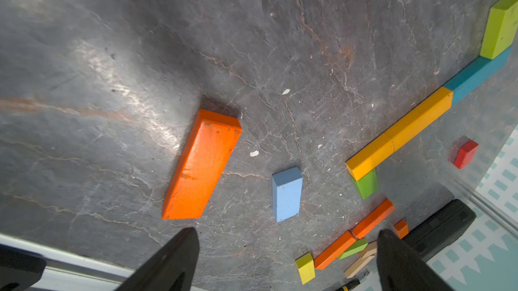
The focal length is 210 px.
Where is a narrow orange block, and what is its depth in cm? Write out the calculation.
Pixel: (333, 251)
Endpoints: (315, 267), (352, 234)
Apparent span = sqrt((352 - 315)^2 + (267 - 234)^2) = 50 px
Real span ≈ 9.0 cm
Distance = focal length * real span / apparent span = 210 * 9.0 / 50 = 37.8 cm
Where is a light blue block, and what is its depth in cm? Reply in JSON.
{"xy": [287, 181], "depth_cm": 20.3}
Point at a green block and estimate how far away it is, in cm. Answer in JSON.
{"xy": [505, 13], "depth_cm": 20.6}
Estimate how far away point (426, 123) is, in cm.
25.9
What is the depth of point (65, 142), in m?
0.12
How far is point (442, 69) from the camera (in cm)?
23.7
